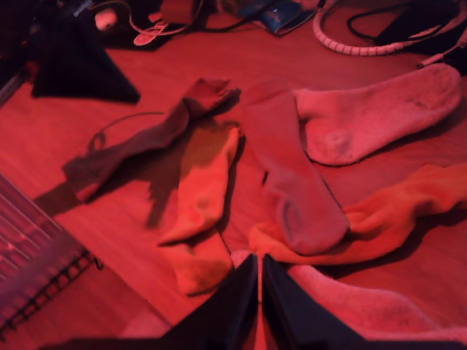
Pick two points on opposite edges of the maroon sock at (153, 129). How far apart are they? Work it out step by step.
Actual size ≈ 24.6 cm
Edges: (70, 185), (226, 81)
Apparent size = √((226 - 70)² + (185 - 81)²) = 187 px
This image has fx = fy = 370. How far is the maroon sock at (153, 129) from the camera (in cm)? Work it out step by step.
Depth = focal length · actual size / apparent size = 370 · 24.6 / 187 = 48.7 cm
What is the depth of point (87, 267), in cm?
138.3
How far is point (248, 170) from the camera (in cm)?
41.2
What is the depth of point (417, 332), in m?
0.218
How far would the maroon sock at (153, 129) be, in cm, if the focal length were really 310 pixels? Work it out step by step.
Depth = focal length · actual size / apparent size = 310 · 24.6 / 187 = 40.8 cm
